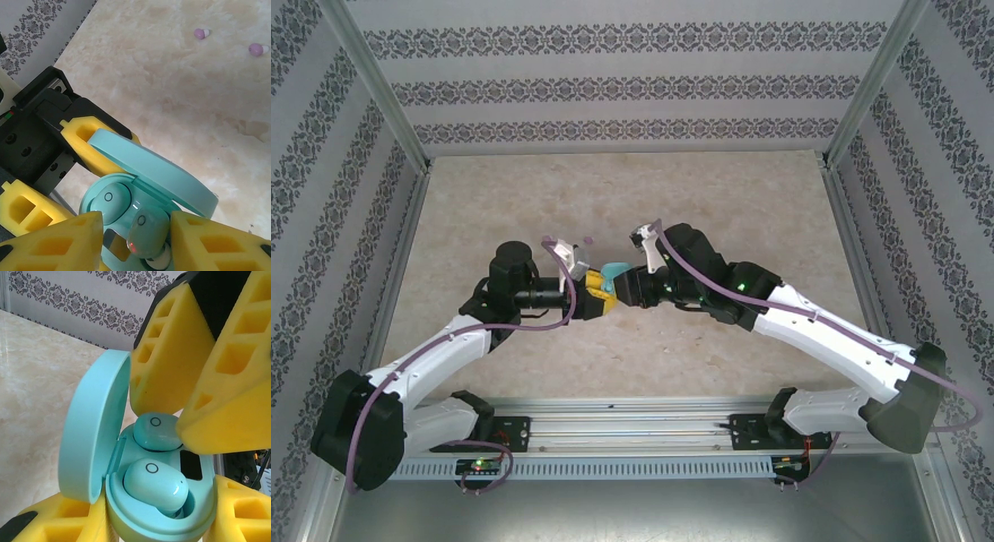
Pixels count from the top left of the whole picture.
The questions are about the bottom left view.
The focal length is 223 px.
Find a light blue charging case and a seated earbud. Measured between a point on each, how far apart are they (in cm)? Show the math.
Light blue charging case: pixel (90, 440), depth ≈ 5.5 cm
Seated earbud: pixel (155, 486), depth ≈ 6.7 cm
Offset across the image ≈ 2.2 cm
Depth offset = 6.7 - 5.5 = 1.2 cm
Distance = sqrt(offset across the image^2 + depth offset^2) = sqrt(2.2^2 + 1.2^2) = 2.5 cm
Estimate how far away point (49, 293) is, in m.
0.679
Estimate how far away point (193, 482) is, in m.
0.078
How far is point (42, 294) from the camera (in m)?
0.684
